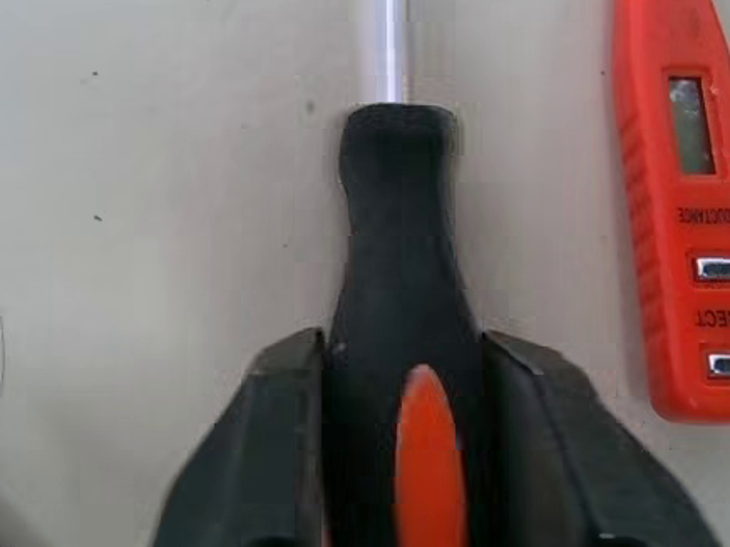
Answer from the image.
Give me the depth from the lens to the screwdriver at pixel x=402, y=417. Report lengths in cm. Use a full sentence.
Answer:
The screwdriver at pixel x=402, y=417 has a depth from the camera of 7.9 centimetres.
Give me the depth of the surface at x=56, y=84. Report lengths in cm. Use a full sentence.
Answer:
The surface at x=56, y=84 has a depth from the camera of 11.4 centimetres.
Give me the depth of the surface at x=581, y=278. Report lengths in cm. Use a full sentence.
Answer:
The surface at x=581, y=278 has a depth from the camera of 10.7 centimetres.
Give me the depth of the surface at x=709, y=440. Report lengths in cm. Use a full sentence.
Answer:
The surface at x=709, y=440 has a depth from the camera of 10.2 centimetres.
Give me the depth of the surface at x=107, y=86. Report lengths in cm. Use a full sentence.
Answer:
The surface at x=107, y=86 has a depth from the camera of 11.4 centimetres.
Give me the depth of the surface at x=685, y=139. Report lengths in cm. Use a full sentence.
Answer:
The surface at x=685, y=139 has a depth from the camera of 10.2 centimetres.
